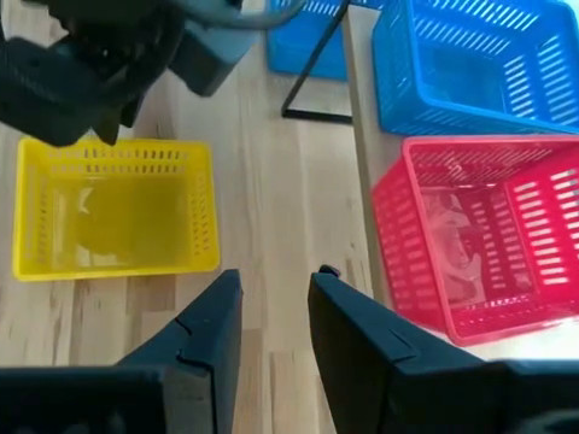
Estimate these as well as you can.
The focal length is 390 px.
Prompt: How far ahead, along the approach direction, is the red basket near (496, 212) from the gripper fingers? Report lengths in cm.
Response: 19.3

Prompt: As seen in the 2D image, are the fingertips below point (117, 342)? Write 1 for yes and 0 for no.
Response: 0

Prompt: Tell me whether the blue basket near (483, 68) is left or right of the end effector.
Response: right

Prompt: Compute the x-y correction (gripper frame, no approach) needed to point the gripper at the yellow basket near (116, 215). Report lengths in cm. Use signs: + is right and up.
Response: [-12.6, -7.0]

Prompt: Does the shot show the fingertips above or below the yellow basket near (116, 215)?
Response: below

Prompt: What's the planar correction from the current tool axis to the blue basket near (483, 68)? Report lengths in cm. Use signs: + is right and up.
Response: [20.5, 5.9]

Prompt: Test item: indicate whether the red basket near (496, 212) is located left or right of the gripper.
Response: right

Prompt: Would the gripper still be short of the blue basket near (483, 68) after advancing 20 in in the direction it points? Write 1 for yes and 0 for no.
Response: 0

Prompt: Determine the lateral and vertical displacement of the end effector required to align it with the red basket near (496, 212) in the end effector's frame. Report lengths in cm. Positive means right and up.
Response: [19.2, -4.8]

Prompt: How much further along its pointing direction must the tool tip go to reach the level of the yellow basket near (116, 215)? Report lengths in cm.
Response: 24.4

